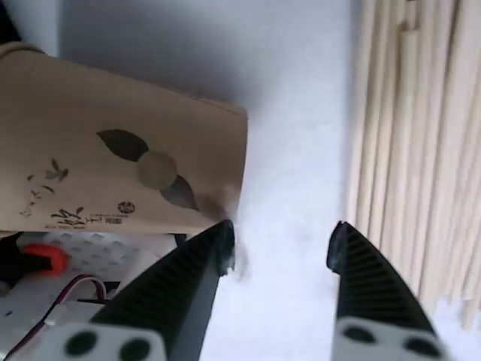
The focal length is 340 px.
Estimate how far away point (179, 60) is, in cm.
14.8
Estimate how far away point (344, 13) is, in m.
0.13
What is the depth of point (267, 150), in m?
0.16
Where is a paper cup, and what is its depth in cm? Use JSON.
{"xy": [113, 150], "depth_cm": 11.2}
